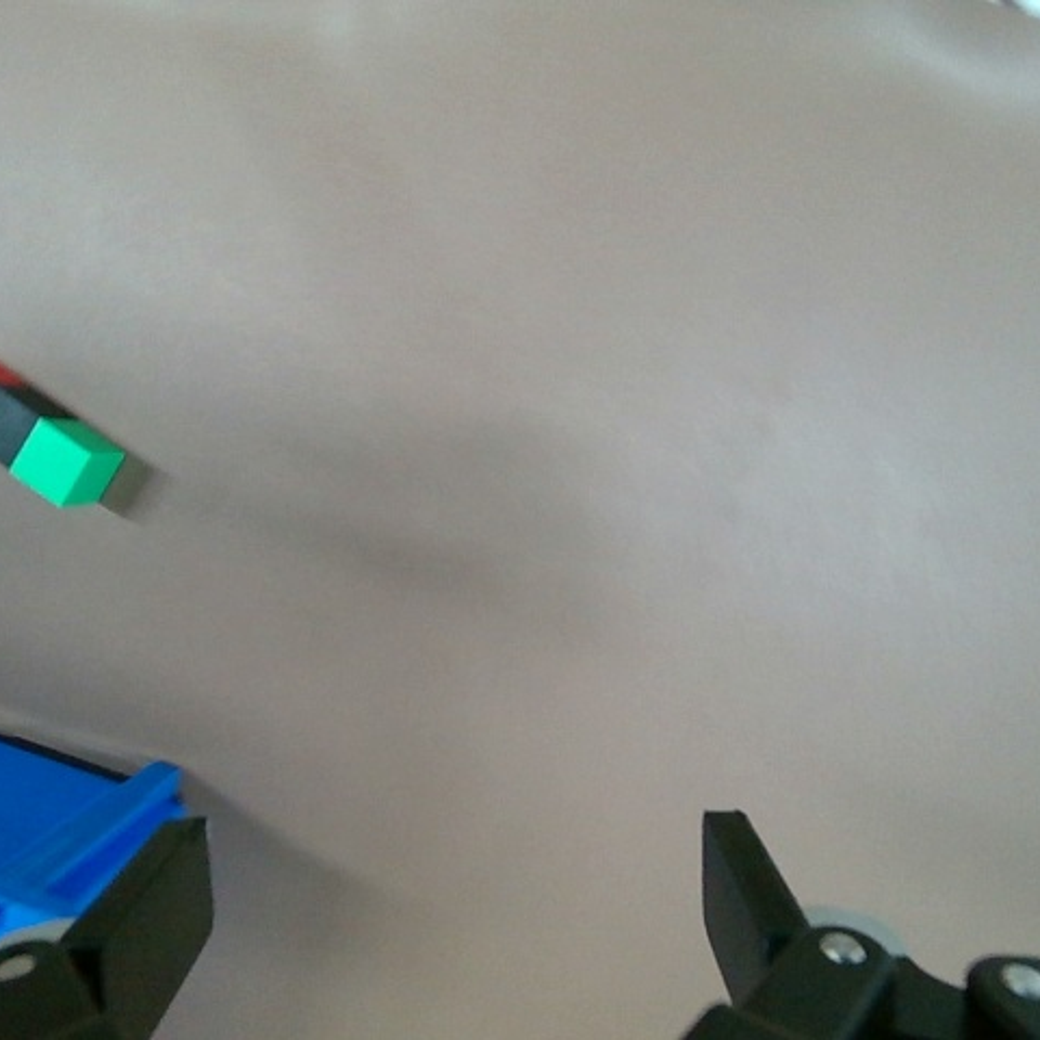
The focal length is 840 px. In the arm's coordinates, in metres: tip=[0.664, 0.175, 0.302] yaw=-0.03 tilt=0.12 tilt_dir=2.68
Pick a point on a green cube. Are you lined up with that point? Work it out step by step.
Green cube: pixel (66, 464)
Going straight down, the gripper lands at: (549, 595)
Offset right in the image: about -0.253 m
Offset up in the image: about 0.075 m
Image right, in the arm's axes = (cos(yaw), sin(yaw)) = (cos(-0.03), sin(-0.03)) = (1.000, -0.030)
Image up, in the arm's axes = (-sin(yaw), cos(yaw)) = (0.030, 1.000)
Move = offset right * image right + offset up * image up = -0.253 * (1.000, -0.030) + 0.075 * (0.030, 1.000) = (-0.251, 0.083) m
Goal = tip + move = (0.664, 0.175) + (-0.251, 0.083) = (0.413, 0.258) m
Length of the move = sqrt((-0.251)^2 + 0.083^2) = 0.264 m
Lined up (within 0.02 m)? 0.264 >= 0.02, so no
